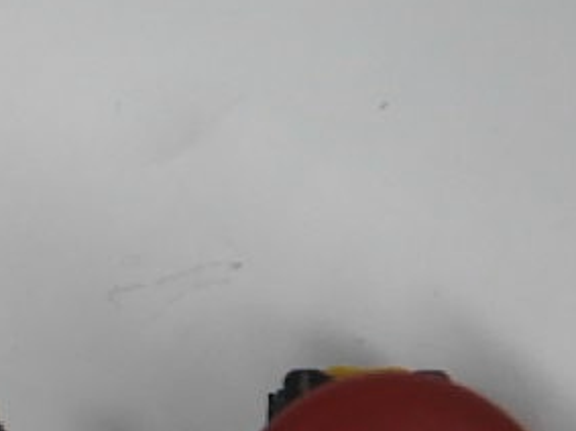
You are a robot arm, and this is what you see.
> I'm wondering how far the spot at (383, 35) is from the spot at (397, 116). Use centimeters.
1.7 centimeters
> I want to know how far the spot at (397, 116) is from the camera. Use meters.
0.191 meters
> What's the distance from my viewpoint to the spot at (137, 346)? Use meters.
0.182 meters
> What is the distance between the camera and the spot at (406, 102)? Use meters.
0.192 meters
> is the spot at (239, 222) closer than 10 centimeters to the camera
no
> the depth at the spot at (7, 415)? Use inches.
7.0 inches
